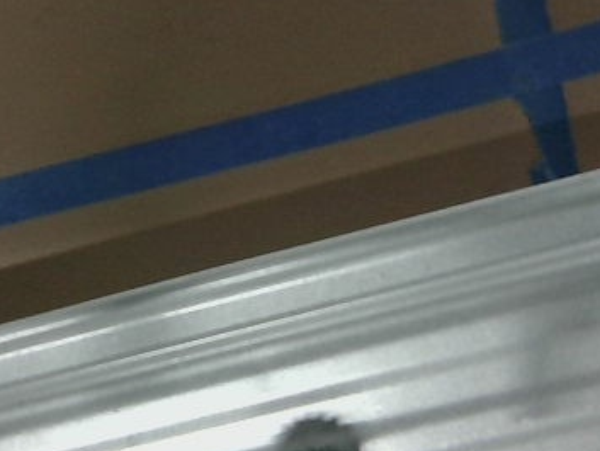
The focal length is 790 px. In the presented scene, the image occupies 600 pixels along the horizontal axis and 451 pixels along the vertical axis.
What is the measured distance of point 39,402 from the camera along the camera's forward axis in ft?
0.554

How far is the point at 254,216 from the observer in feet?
0.539

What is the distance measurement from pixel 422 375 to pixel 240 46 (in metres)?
0.078

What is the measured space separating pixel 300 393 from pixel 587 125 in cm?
8.1

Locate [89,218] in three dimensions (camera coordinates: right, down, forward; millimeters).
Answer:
(-45, -1, 164)

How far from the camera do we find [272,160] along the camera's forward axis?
16.2cm

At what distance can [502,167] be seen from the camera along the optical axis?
0.162m

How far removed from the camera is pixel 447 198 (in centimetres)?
16.3

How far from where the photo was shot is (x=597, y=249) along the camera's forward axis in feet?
0.534

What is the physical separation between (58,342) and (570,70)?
0.120 meters

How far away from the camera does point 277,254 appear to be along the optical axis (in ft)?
0.532

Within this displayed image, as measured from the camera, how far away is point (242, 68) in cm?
15.9

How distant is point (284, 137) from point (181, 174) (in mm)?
23

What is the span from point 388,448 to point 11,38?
4.62 inches

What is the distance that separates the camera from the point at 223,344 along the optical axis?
167 mm

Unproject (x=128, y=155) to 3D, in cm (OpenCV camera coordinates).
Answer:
(-3.6, -1.5, 16.2)

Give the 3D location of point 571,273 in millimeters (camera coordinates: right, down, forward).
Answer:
(56, 10, 164)
